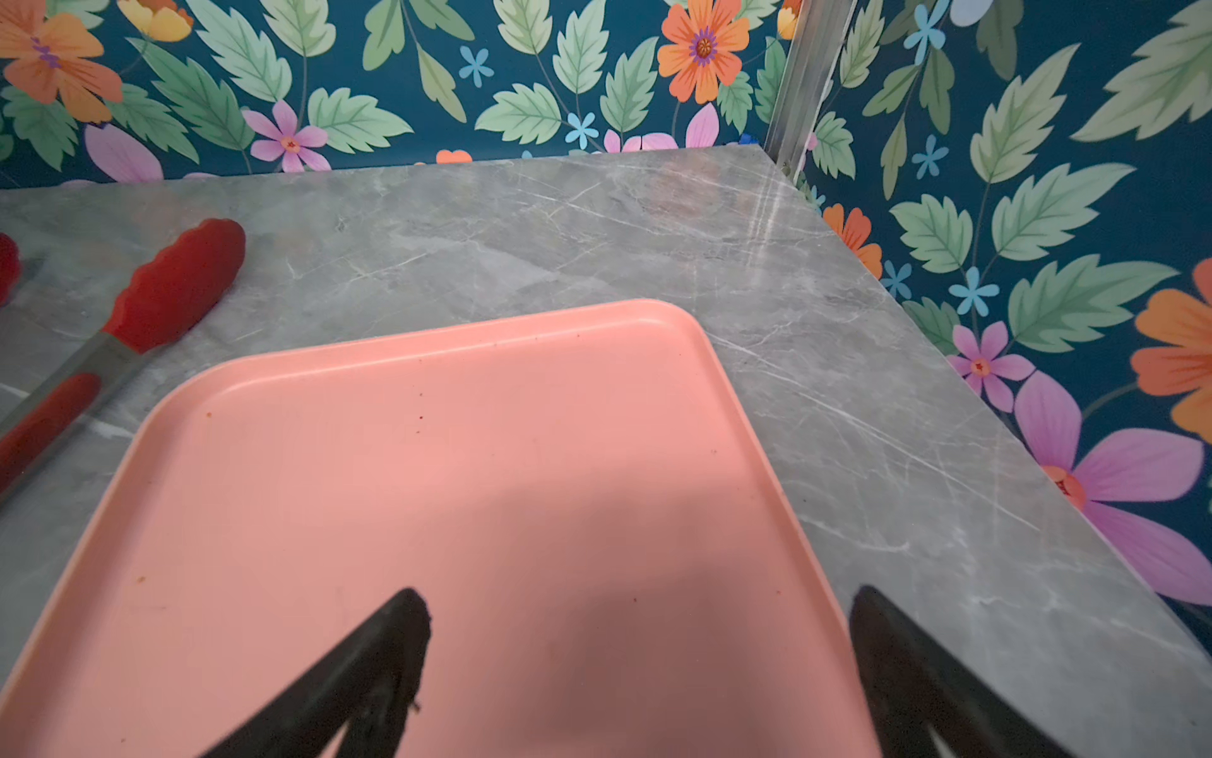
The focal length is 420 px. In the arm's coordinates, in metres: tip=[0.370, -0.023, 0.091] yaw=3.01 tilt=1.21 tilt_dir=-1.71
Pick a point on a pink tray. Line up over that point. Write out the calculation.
Pink tray: at (460, 461)
Where the gripper would land: (623, 673)
Error right in the image ≈ -0.076 m
Error up in the image ≈ 0.077 m
Image right, in the arm's axes = (cos(yaw), sin(yaw)) = (cos(3.01), sin(3.01)) = (-0.991, 0.131)
Image up, in the arm's axes = (-sin(yaw), cos(yaw)) = (-0.131, -0.991)
Move = error right × image right + error up × image up = -0.076 × (-0.991, 0.131) + 0.077 × (-0.131, -0.991) = (0.065, -0.086) m
Goal = tip + move = (0.370, -0.023) + (0.065, -0.086) = (0.435, -0.109) m
Distance to move = √(0.065² + (-0.086)²) = 0.108 m
Already lined up (within 0.02 m)? 0.108 ≥ 0.02, so no
